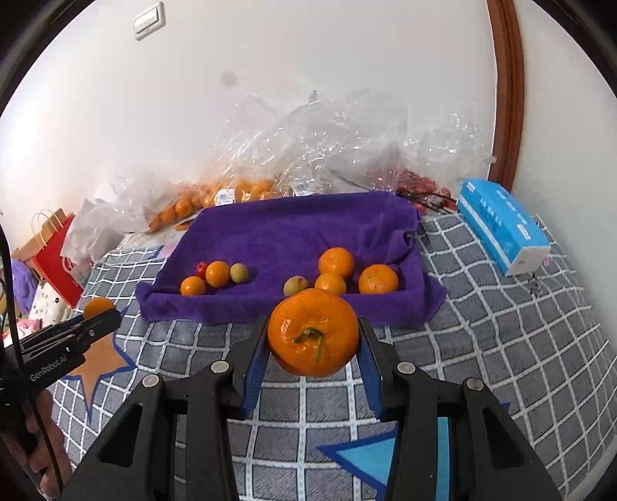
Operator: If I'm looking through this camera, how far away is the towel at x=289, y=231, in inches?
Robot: Estimated at 14.2 inches.
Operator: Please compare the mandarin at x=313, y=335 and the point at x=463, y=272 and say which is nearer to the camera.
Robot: The mandarin at x=313, y=335 is closer to the camera.
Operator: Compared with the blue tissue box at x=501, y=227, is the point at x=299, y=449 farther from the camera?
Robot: no
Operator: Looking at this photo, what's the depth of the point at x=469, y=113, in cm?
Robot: I'd estimate 32.2 centimetres.
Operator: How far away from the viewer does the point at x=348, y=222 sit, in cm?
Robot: I'd say 36.3 centimetres.
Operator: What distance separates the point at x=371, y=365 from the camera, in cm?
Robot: 7.9 centimetres, roughly.
